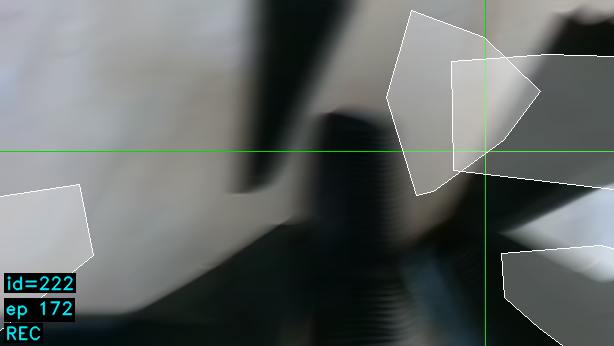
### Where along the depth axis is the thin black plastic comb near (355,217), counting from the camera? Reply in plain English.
99 millimeters, roughly.

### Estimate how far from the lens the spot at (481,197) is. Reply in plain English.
Looks like 97 millimeters.

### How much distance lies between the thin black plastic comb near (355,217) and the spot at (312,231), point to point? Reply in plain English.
About 11 millimeters, straight-line.

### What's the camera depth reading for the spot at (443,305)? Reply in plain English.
100 millimeters, roughly.

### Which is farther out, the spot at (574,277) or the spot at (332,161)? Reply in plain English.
The spot at (332,161) is the more distant one.

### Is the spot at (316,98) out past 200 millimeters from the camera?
Nope

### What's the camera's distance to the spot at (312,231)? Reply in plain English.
It's 97 millimeters away.

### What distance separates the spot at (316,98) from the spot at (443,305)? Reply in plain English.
They're about 62 millimeters apart.

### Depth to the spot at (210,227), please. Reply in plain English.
92 millimeters or so.

